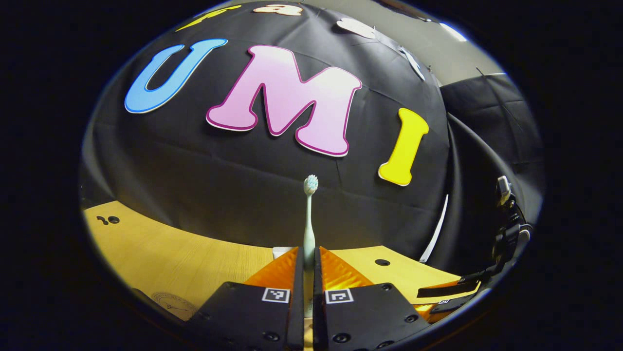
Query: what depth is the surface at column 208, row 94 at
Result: 251 millimetres or so.
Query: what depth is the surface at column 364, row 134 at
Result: 412 millimetres or so.
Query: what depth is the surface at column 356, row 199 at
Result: 438 millimetres or so.
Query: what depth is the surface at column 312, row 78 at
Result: 335 millimetres or so.
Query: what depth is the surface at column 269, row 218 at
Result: 381 millimetres or so.
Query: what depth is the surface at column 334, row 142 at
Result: 385 millimetres or so.
